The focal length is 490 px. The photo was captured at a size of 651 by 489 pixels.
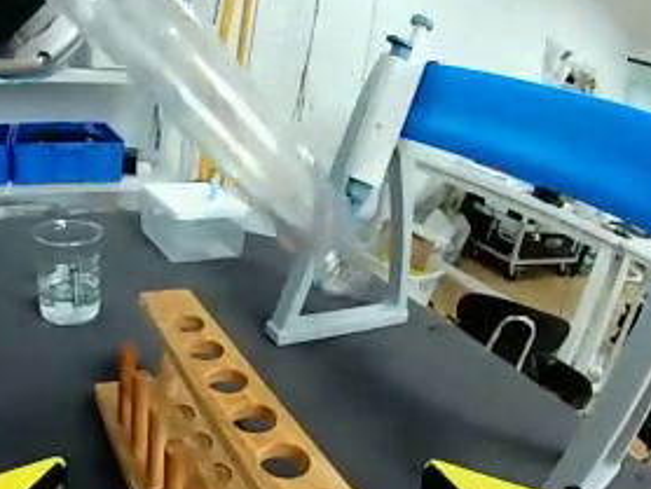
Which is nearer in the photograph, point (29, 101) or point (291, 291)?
point (291, 291)

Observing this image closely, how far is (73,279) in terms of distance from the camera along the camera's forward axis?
0.384 m

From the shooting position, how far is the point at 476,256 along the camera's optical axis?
11.426 ft

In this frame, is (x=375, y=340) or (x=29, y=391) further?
(x=375, y=340)

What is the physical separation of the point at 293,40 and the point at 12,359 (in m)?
2.538

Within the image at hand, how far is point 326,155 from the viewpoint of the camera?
296.2cm

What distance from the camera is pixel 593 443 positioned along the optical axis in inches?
8.85

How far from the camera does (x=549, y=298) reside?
10.132 feet

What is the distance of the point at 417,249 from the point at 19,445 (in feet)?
7.004

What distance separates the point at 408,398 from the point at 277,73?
243.8cm

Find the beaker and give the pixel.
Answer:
(69, 270)

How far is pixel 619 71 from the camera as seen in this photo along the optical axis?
4.844m

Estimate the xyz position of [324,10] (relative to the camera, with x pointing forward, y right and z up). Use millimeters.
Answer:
(2607, 33, 1339)

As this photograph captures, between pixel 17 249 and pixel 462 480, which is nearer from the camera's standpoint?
pixel 462 480

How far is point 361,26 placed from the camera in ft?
9.164

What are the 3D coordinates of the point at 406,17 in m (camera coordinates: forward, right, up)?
(2.952, 0.562, 1.474)

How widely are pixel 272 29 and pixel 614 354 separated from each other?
2351mm

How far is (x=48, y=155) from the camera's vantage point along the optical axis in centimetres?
150.5
